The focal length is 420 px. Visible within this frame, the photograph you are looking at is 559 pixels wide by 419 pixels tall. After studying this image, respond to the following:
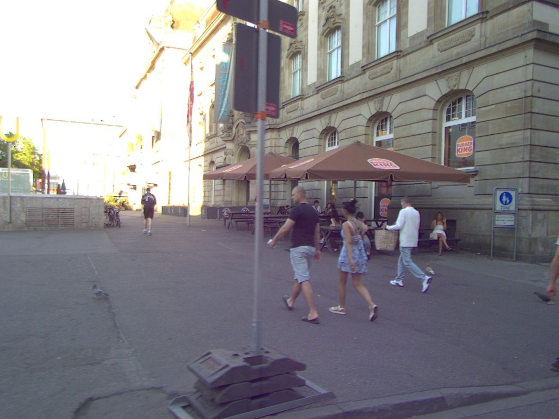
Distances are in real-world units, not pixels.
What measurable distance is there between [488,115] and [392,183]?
4.63m

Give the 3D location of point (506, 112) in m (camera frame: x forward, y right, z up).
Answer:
(14.03, 6.99, 2.90)

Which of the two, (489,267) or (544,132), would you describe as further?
(544,132)

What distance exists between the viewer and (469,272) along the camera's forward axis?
10391 mm

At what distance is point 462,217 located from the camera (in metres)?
15.0

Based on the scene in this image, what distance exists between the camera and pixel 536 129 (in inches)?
539

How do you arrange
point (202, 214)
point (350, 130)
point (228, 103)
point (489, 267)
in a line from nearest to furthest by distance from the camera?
point (228, 103) < point (489, 267) < point (350, 130) < point (202, 214)

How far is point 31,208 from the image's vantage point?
1662 centimetres

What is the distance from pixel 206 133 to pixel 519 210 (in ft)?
98.8

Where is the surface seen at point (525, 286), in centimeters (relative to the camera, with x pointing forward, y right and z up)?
(907, 488, -148)

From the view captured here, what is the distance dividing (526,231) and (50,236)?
1456 centimetres

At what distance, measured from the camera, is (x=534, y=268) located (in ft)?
37.6

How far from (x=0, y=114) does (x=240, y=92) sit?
17120 millimetres

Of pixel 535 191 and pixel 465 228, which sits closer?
pixel 535 191

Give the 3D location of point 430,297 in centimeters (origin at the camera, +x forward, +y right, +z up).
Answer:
(747, 252, -142)

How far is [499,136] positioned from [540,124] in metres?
1.12

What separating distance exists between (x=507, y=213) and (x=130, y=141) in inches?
1986

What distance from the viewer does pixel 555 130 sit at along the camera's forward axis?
14242 mm

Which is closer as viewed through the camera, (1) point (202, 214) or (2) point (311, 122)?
(2) point (311, 122)

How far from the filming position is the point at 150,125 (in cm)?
4555

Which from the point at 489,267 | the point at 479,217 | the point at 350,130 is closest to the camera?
the point at 489,267

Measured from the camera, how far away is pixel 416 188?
17.1 metres

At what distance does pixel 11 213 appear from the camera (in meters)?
16.3
